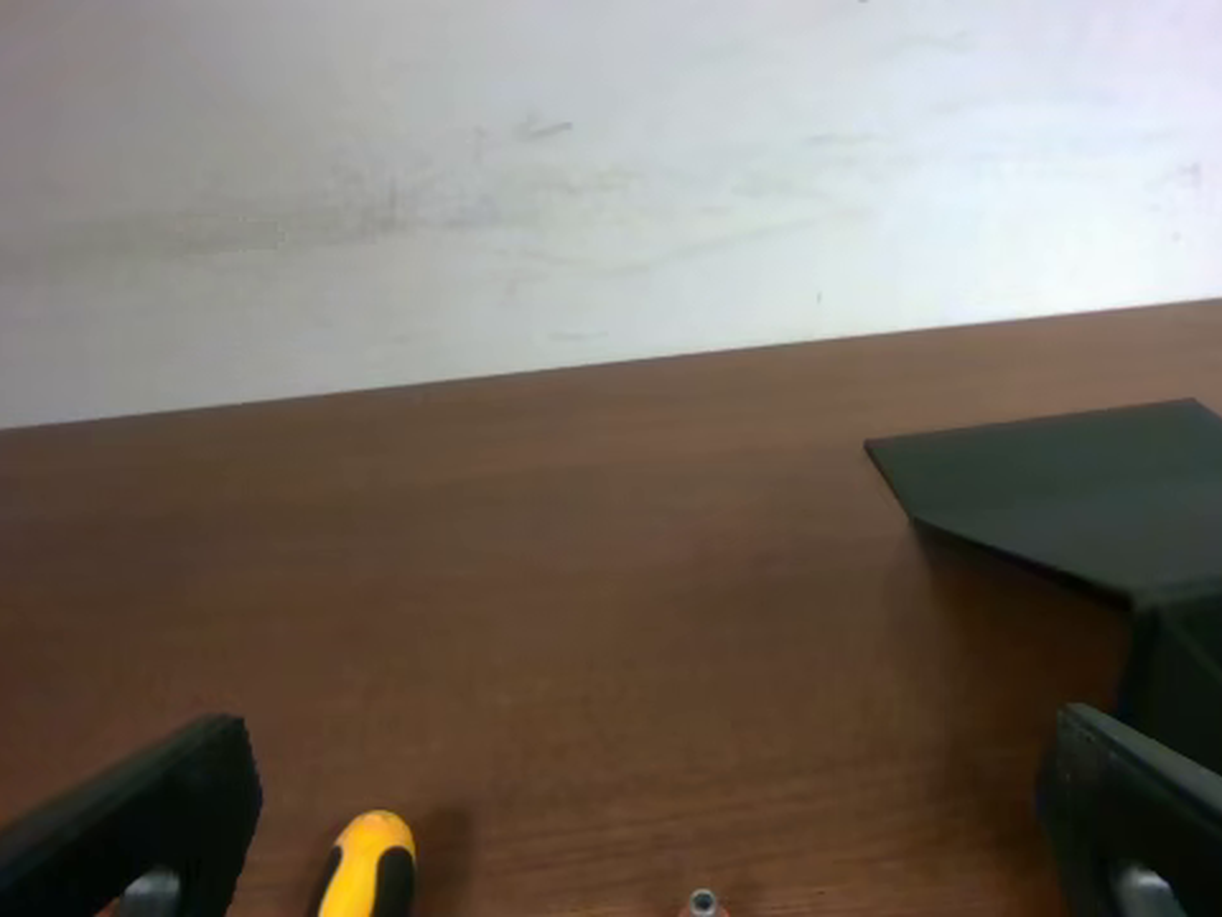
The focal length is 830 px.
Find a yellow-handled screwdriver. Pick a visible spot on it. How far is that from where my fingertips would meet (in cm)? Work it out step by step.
Where the fingertips would meet: pixel (644, 753), depth ~ 9.5 cm
Yellow-handled screwdriver: pixel (367, 864), depth ~ 24.1 cm
Ahead = object depth - fingertip depth = 24.1 - 9.5 = 14.6 cm
Right of the fingertips ~ -8.3 cm
Down from the fingertips ~ 8.5 cm
Straight-line distance = sqrt(ahead**2 + right**2 + down**2) = sqrt(14.6**2 + (-8.3)**2 + 8.5**2) = 18.8 cm
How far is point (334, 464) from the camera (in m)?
0.529
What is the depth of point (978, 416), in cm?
51.4
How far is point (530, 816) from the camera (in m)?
0.288
